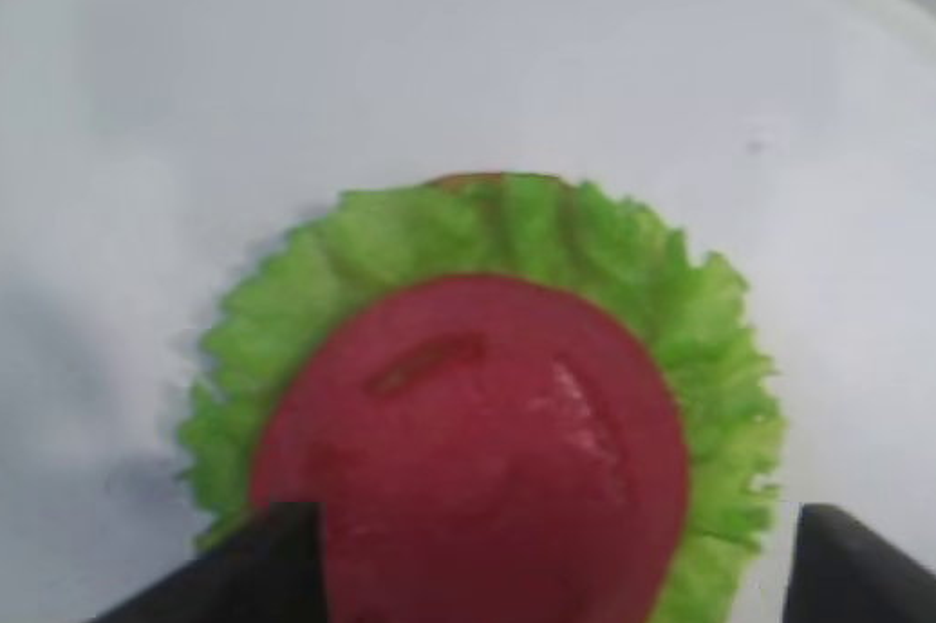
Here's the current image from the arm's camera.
<question>Say whether the tomato slice at (472, 488) is left of the gripper. Answer in JSON.</question>
<answer>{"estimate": true}</answer>
<question>How far ahead along the tool axis is the tomato slice at (472, 488) from the TCP in m? Answer in JSON.</question>
<answer>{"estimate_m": 0.027}</answer>
